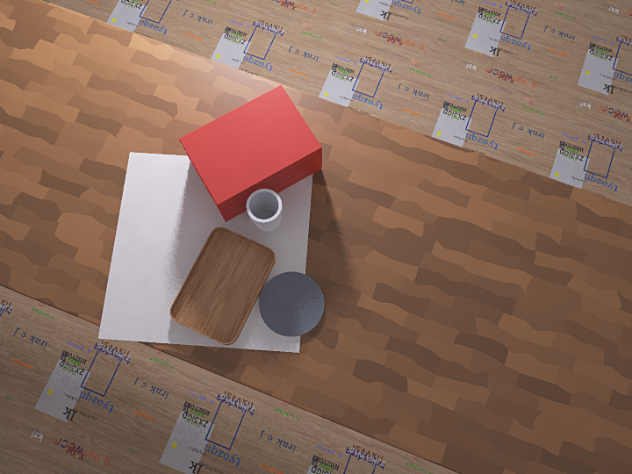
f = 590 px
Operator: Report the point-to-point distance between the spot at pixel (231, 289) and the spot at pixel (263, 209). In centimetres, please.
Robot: roughly 14.1 centimeters
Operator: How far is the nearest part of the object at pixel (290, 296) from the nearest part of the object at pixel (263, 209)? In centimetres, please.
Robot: roughly 7.3 centimeters
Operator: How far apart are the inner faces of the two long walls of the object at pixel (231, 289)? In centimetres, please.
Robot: roughly 11.1 centimeters
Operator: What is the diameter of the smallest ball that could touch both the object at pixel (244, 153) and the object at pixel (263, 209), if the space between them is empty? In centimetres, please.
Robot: roughly 0.5 centimeters
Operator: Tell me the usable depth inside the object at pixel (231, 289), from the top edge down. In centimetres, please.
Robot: roughly 1.2 centimeters
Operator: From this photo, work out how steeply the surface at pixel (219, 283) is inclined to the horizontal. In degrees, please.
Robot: roughly 0°
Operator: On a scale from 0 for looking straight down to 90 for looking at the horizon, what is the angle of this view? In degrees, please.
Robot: roughly 16°
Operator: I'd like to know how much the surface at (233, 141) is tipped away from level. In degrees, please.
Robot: roughly 0°
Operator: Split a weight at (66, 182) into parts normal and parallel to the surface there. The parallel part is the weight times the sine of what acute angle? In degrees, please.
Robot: roughly 0°
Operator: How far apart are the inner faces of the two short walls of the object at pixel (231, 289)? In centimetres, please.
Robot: roughly 16.4 centimeters
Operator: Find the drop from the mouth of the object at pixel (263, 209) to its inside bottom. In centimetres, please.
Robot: roughly 7.1 centimeters
